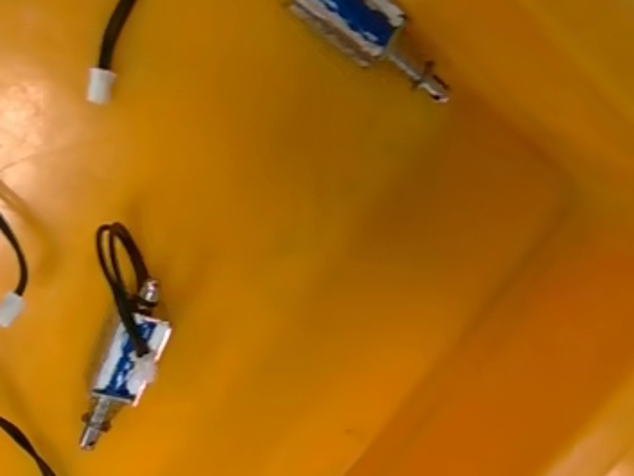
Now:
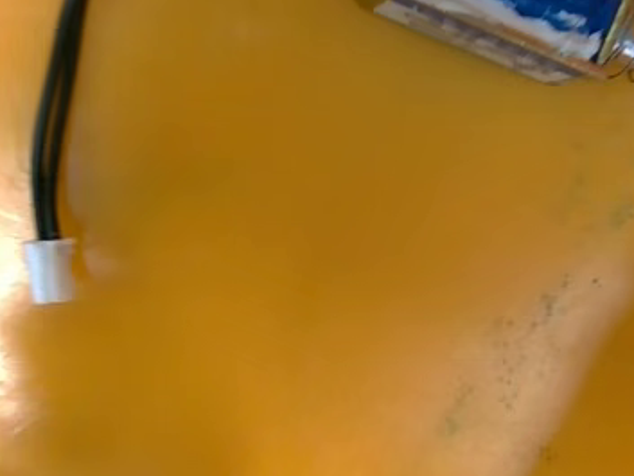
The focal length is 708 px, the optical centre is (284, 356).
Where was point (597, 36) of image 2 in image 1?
[381, 47]
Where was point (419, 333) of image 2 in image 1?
[277, 183]
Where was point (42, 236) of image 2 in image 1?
[101, 66]
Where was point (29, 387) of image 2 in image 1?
[63, 153]
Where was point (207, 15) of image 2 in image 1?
out of view
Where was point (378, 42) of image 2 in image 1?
[287, 25]
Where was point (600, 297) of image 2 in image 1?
[373, 190]
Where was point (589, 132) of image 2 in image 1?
[380, 100]
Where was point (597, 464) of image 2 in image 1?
[358, 290]
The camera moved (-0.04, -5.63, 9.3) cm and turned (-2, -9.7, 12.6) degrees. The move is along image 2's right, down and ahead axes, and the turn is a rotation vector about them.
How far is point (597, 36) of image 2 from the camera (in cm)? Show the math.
Match in image 1: (381, 47)
Lens distortion: small
Without the rotation = (381, 47) rotated by (2, 9.7, -12.6) degrees = (432, -21)
Disparity in x = 432 - 597 = -165 px
Pixels from centre = 432 - 284 = 148 px
Depth = (focal length × move right - pixels from centre × move ahead) / disparity = (708 × (-0.04) - 148 × 9.3) / (-165) = (-28.32 - 1376.4) / (-165) = -1404.72 / (-165) = 8.5 cm
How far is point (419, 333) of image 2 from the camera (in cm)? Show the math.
Match in image 1: (277, 183)
Lens distortion: small
Without the rotation = (277, 183) rotated by (2, 9.7, -12.6) degrees = (356, 148)
Disparity in y = 148 - 333 = -185 px
Pixels from centre = 148 - 356 = -208 px
Depth = (focal length × move down - pixels from centre × move ahead) / disparity = (708 × (-5.63) - (-208) × 9.3) / (-185) = (-3986.04 - (-1934.4)) / (-185) = -2051.64 / (-185) = 11.1 cm
